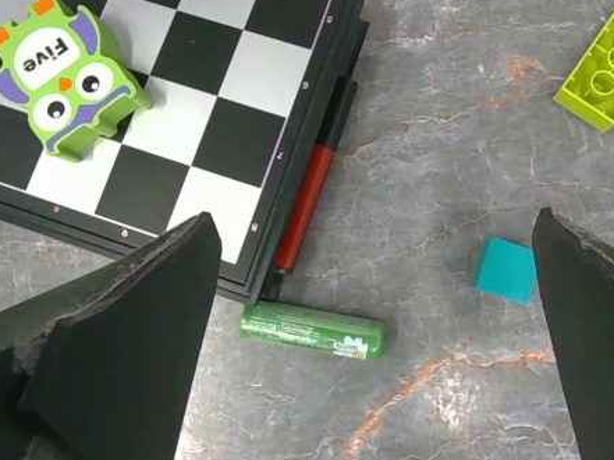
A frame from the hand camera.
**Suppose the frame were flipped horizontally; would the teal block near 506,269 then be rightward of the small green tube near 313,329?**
No.

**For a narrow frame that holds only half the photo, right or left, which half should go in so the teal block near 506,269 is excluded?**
Left.

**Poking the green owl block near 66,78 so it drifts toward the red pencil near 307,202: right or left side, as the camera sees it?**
Left.

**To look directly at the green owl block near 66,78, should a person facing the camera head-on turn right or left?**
Right.

